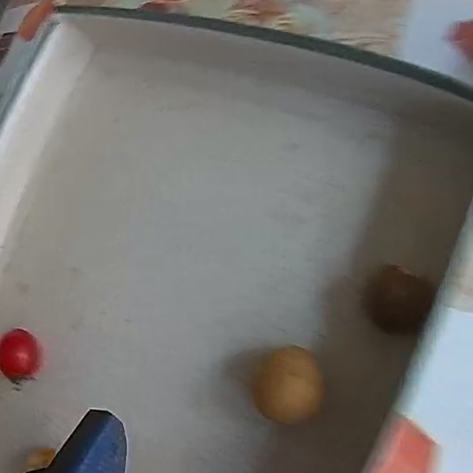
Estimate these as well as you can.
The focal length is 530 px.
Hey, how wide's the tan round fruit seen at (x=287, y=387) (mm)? approximately 23 millimetres
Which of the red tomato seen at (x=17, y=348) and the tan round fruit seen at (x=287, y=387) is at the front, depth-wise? the tan round fruit
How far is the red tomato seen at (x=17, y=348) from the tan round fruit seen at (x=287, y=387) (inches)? approximately 4.9 inches
